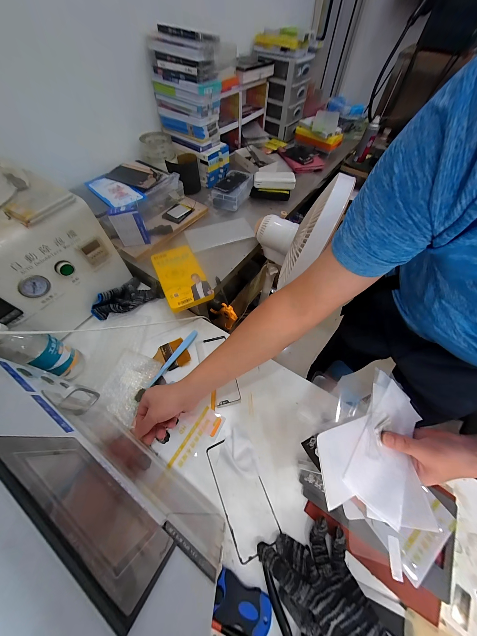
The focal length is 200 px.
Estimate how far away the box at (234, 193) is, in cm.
69.3
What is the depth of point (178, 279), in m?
0.492
